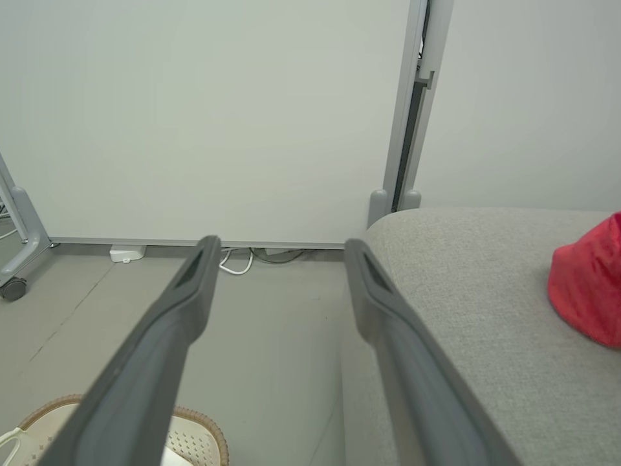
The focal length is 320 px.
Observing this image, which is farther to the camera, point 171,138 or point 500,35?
point 171,138

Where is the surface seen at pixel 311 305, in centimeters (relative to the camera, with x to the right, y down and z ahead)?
(0.0, 17.7, 78.5)

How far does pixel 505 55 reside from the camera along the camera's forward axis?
0.610 m

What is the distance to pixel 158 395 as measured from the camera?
0.201ft

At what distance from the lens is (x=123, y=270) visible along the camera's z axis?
86.3 centimetres

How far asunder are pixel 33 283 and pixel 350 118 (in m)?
0.947

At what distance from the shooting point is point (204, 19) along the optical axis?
0.575 meters

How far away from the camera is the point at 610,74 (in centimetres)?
62.1

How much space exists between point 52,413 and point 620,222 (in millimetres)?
655

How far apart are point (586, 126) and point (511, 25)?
280mm

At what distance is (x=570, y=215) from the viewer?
0.456 meters

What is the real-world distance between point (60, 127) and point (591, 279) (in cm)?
95.6

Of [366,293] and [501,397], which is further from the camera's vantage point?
[501,397]

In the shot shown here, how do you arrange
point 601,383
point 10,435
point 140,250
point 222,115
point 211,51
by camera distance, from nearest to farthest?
point 601,383 < point 10,435 < point 211,51 < point 222,115 < point 140,250

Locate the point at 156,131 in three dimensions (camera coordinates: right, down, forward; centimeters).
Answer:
(-35.3, -23.2, 69.2)

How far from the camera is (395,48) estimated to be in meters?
0.609

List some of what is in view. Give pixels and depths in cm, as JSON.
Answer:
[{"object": "seat", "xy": [487, 323], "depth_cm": 28.4}]

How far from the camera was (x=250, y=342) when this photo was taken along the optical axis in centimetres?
68.6
